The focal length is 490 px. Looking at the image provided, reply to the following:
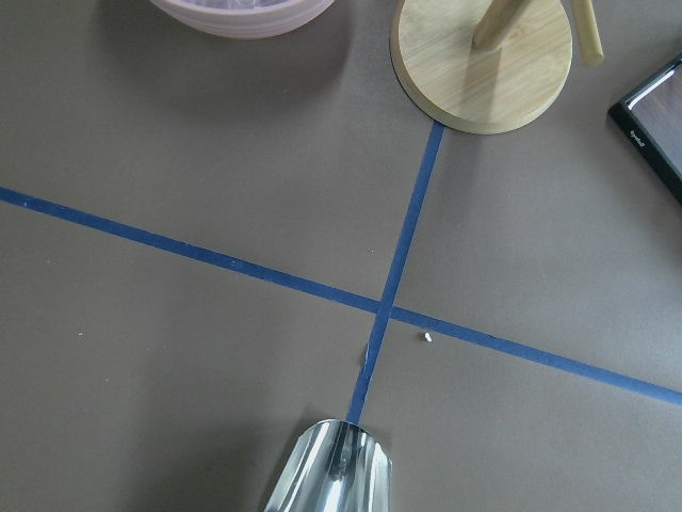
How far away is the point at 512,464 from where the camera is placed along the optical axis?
1.233ft

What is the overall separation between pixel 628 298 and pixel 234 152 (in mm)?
334

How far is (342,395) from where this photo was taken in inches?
14.70

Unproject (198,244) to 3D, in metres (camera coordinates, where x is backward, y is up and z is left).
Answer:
(-0.378, 0.007, 0.110)

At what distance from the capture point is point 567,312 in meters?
0.390

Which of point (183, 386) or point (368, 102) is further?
point (368, 102)

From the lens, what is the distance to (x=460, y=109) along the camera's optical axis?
39.2 cm

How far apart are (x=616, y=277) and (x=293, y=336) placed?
10.31 inches

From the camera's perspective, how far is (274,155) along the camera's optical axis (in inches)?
15.32

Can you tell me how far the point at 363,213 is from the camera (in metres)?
0.389

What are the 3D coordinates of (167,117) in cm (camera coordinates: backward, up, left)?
(-38.7, 10.7, 13.7)

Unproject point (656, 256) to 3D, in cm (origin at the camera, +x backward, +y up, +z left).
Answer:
(-40.0, -0.2, -25.6)

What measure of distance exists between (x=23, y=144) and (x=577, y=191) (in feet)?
1.437

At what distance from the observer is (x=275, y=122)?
392 millimetres

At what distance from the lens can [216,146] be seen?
38.7 cm

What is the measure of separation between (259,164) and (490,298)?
8.27 inches

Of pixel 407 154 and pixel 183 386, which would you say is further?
pixel 407 154

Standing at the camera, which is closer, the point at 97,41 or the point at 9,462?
the point at 9,462

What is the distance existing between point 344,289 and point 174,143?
0.575ft

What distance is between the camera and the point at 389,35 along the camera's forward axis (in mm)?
405

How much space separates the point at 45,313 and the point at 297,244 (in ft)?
0.638
